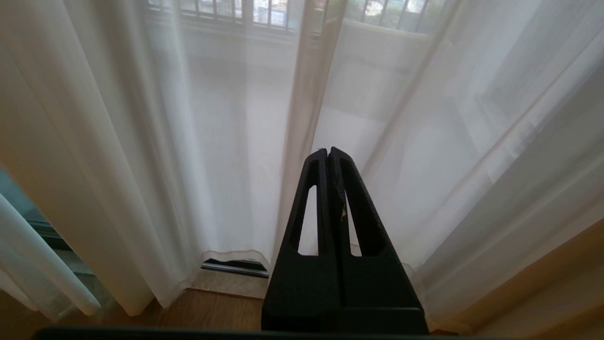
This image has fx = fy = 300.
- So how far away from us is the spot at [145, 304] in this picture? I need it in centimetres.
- Depth: 97.6 cm.
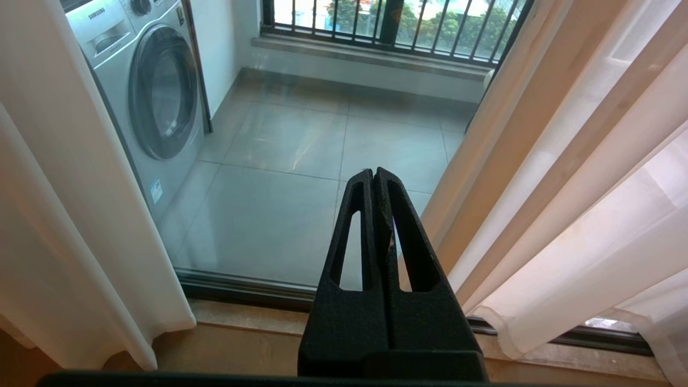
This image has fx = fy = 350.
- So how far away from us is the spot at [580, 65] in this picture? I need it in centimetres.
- Depth: 43.5 cm.
